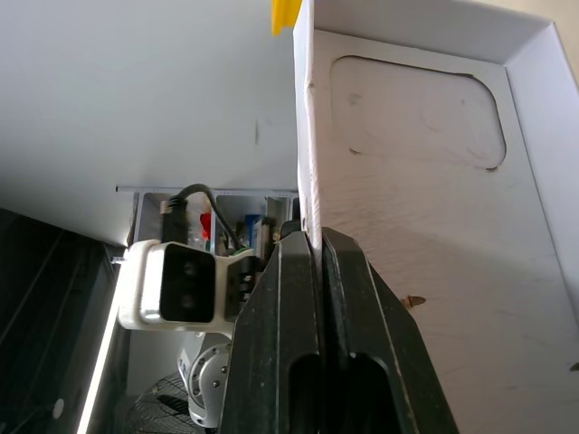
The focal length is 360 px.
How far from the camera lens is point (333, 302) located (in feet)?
0.22

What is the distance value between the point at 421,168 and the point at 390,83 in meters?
0.04

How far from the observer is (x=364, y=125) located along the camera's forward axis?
0.13 m

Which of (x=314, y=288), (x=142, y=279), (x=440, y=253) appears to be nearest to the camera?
(x=314, y=288)

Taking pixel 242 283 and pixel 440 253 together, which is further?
pixel 242 283

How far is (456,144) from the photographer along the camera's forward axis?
5.59 inches

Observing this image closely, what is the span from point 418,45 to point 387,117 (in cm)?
4.1

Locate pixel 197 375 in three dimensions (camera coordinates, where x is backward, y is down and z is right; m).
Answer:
(-0.277, 0.124, -0.068)

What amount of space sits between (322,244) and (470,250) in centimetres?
7.3

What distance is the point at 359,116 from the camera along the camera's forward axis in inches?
5.20

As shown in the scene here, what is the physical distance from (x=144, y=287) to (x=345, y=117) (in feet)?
0.42

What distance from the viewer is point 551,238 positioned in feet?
0.43

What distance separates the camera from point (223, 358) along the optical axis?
0.28 meters

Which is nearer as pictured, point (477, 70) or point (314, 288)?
point (314, 288)

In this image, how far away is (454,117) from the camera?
14.6cm

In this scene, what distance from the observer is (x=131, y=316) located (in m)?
0.18

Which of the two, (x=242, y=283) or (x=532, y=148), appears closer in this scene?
(x=532, y=148)

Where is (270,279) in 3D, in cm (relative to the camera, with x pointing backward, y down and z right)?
(-7.0, 1.2, -0.3)

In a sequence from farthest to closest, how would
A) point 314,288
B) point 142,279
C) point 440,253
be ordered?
point 142,279, point 440,253, point 314,288

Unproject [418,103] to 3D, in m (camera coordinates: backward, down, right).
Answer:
(-0.143, -0.045, 0.054)

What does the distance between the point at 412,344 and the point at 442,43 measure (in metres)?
0.14

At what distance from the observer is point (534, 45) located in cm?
14.4

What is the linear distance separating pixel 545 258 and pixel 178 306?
164 mm
